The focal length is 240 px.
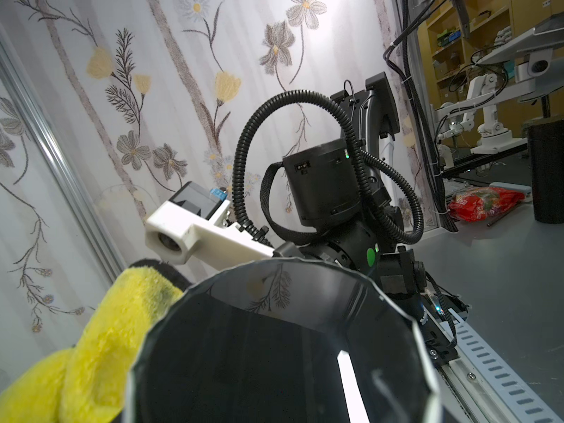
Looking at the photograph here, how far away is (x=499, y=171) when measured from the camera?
1048 mm

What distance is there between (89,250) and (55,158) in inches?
10.60

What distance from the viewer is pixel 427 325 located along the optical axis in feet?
1.424

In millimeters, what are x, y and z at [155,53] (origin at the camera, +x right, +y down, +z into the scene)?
(-351, -415, 663)

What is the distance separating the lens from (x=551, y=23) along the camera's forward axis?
0.389m

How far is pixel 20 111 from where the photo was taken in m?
0.673

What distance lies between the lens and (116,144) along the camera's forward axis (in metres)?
0.718

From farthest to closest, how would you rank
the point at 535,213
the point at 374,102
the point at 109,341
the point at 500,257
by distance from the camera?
the point at 535,213
the point at 500,257
the point at 374,102
the point at 109,341

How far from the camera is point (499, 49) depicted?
0.529m

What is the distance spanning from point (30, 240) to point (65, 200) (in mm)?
150

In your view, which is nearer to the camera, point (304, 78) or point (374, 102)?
point (374, 102)

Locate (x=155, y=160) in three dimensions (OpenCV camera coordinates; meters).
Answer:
(-0.383, -0.147, 0.729)

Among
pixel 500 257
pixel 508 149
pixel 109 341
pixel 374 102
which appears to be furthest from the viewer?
pixel 508 149

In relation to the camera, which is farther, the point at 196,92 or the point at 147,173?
the point at 147,173

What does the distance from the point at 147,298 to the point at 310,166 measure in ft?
0.442

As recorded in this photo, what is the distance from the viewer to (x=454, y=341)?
36.2 centimetres

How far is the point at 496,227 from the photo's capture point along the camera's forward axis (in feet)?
2.158

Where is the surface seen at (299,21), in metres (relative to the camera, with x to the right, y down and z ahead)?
(0.050, -0.495, 0.649)

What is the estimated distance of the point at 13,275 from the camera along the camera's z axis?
56.4 cm

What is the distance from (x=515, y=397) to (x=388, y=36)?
779mm

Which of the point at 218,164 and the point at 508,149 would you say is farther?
the point at 508,149

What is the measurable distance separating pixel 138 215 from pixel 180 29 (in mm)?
525

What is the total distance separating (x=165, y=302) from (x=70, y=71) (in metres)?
0.867
